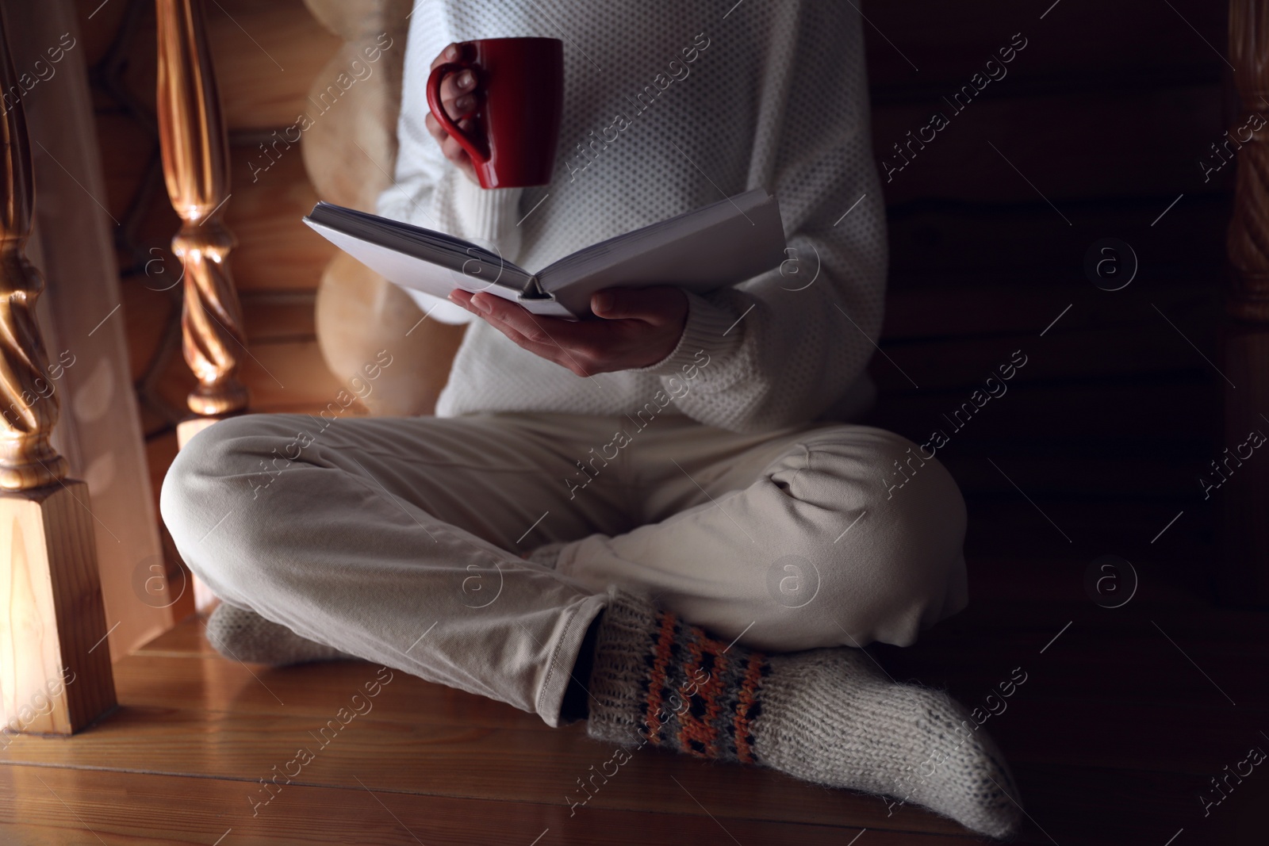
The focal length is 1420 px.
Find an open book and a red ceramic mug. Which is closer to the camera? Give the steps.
Open book: pixel (583, 272), depth ≈ 79.8 cm
Red ceramic mug: pixel (507, 108), depth ≈ 94.6 cm
Depths: 79.8 < 94.6
Closer to the camera: open book
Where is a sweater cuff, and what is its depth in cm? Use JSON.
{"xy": [701, 338], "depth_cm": 92.5}
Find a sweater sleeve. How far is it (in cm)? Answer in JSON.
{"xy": [824, 262], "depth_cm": 104.5}
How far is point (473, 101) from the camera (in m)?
0.945
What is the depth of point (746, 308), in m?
0.957
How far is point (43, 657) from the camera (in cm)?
98.8
